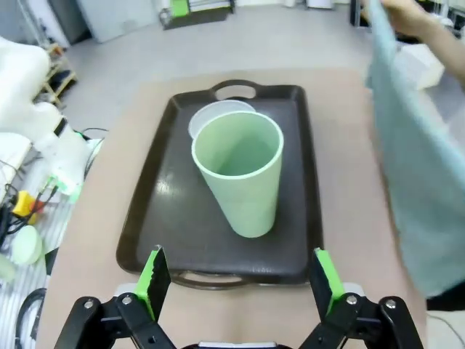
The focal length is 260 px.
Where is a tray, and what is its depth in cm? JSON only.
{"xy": [175, 214], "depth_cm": 39.4}
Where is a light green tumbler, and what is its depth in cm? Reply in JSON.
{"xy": [237, 147], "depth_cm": 29.6}
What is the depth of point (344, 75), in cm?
53.9
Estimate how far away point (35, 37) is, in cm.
216.7
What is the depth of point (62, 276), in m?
0.364
